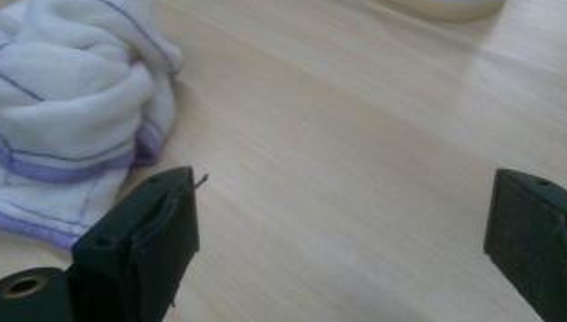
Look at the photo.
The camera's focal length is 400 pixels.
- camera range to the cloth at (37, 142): 158 millimetres
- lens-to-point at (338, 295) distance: 143 millimetres
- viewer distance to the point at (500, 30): 215 millimetres
